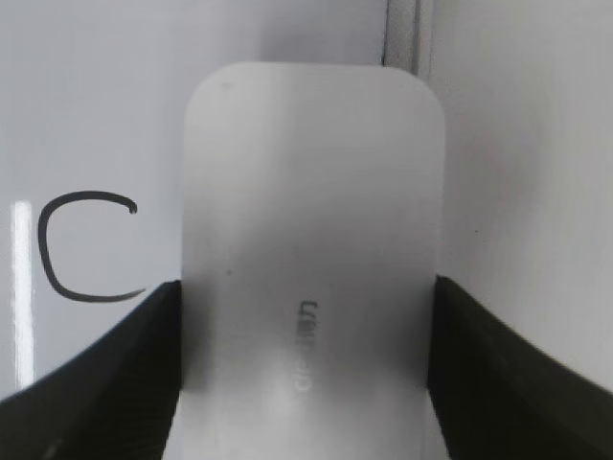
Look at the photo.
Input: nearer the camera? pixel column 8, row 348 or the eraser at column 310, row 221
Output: eraser at column 310, row 221
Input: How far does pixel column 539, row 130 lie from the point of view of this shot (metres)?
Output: 0.189
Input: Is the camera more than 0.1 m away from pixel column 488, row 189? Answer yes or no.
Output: yes
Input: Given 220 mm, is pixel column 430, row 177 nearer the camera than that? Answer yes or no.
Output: yes
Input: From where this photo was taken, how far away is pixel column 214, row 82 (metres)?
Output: 0.108
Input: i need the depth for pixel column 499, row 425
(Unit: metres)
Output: 0.078
